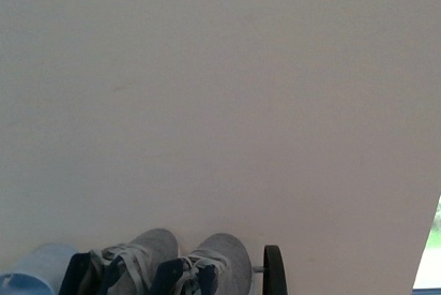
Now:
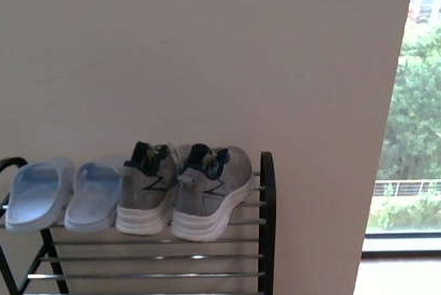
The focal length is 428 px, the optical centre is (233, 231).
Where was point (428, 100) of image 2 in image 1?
hidden
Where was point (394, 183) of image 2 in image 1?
hidden
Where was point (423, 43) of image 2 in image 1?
hidden
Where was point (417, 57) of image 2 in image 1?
hidden
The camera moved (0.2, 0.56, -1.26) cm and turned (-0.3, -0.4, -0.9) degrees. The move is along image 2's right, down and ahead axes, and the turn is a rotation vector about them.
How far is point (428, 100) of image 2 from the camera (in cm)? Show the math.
In image 1: hidden, so can't triangulate
Depth ≈ 115.8 cm
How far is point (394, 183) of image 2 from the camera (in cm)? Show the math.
In image 1: hidden, so can't triangulate
Depth ≈ 129.7 cm
